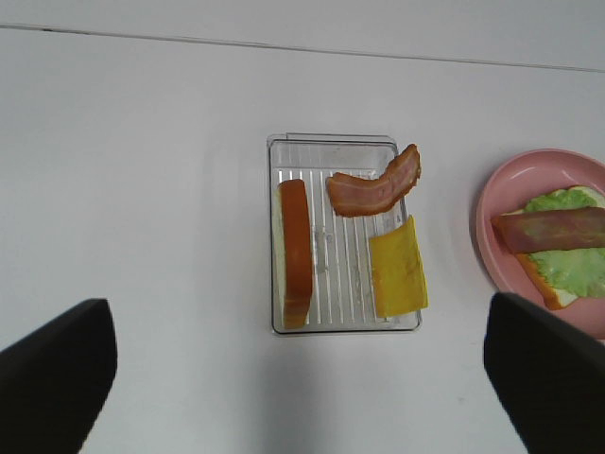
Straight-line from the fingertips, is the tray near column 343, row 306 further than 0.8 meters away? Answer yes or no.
no

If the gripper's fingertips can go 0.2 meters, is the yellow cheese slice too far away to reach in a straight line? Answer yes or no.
yes

